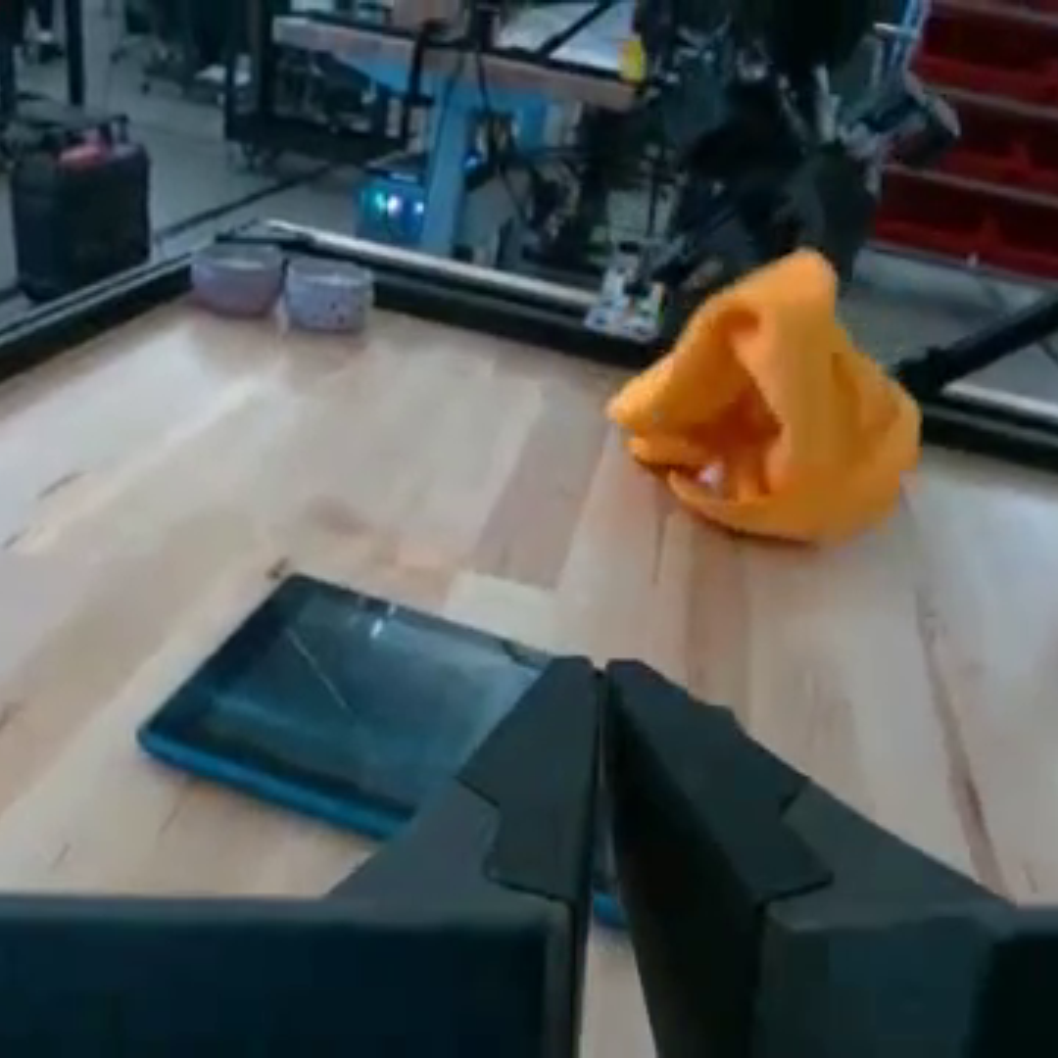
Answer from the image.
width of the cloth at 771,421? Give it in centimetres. 12.0 centimeters
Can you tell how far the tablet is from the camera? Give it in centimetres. 34.3 centimeters
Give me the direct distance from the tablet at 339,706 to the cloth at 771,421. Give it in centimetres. 28.5 centimeters
